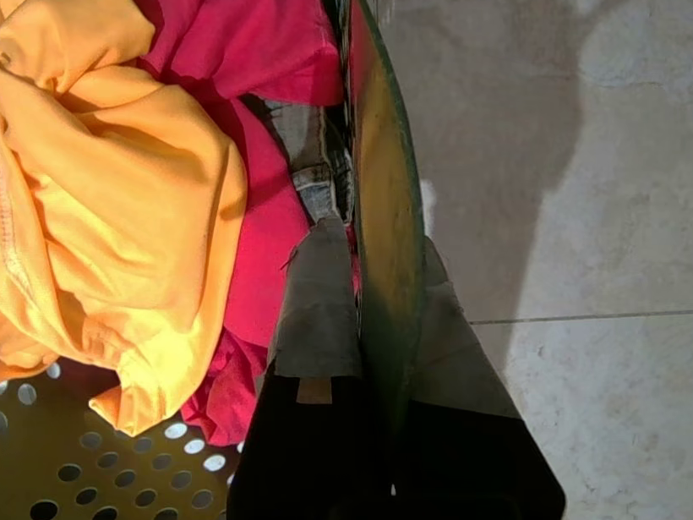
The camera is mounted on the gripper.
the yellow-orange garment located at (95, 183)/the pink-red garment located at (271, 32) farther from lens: pink-red garment
